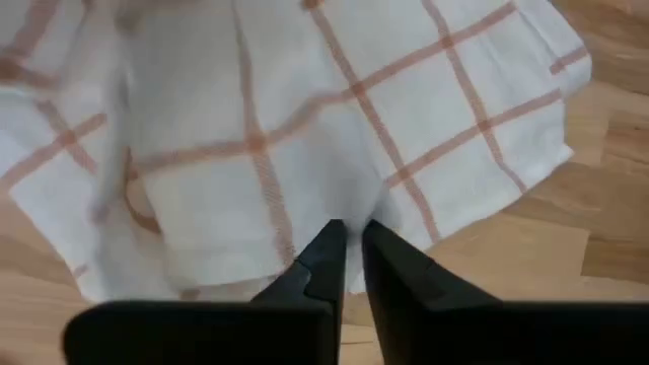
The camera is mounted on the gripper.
[request] How far does the spot at (x=454, y=155) lie from the point of view of this shot?
[reply] The depth is 19.9 cm.
[request] depth of the towel at (x=303, y=132)
[reply] Somewhere near 17.0 cm.
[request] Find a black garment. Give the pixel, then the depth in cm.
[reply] This photo doesn't show any black garment.
